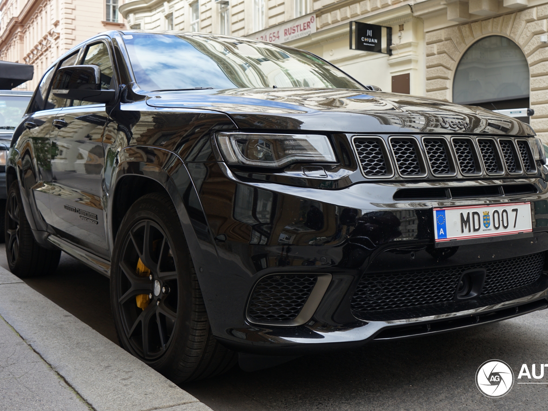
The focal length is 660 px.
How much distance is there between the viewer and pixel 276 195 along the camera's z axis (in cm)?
224

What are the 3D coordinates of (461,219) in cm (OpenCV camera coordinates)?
(70, 5, 243)

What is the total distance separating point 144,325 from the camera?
2.81m

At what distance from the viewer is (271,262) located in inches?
87.9

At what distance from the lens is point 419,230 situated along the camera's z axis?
233 centimetres

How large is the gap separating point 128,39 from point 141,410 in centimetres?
213

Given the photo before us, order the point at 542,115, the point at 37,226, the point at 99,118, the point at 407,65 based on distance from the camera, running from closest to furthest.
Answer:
the point at 99,118, the point at 37,226, the point at 542,115, the point at 407,65

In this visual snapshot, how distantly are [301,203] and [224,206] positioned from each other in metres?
0.28

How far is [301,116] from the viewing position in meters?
2.39

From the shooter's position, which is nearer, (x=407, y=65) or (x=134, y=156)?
(x=134, y=156)

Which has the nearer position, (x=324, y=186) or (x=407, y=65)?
(x=324, y=186)

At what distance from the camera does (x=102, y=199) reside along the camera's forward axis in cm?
325

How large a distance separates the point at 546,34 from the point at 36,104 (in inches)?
484

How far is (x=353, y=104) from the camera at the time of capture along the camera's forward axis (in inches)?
104

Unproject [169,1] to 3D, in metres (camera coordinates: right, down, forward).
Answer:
(-4.88, -9.50, 30.84)

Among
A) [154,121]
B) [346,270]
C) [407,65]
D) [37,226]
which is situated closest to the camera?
[346,270]

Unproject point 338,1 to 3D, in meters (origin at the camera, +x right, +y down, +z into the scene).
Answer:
(1.93, -6.08, 19.50)

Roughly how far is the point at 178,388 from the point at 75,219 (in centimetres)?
168

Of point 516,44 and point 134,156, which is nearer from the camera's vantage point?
point 134,156

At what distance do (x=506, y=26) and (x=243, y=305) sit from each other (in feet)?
47.9

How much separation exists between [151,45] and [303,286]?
1.88 metres

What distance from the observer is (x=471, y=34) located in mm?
15975

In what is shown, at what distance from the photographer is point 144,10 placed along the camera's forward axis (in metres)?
33.1
